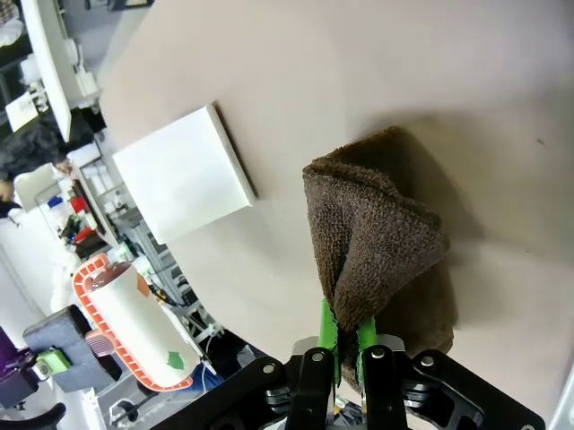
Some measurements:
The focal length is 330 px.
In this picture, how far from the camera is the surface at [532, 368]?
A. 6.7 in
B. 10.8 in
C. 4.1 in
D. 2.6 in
A
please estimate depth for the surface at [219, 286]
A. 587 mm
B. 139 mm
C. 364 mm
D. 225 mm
A
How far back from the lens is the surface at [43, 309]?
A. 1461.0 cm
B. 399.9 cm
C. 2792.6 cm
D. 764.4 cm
B
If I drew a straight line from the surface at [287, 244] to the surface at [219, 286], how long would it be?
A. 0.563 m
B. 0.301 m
B
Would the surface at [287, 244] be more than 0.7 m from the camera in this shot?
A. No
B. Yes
A
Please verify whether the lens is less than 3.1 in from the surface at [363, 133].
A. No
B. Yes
A
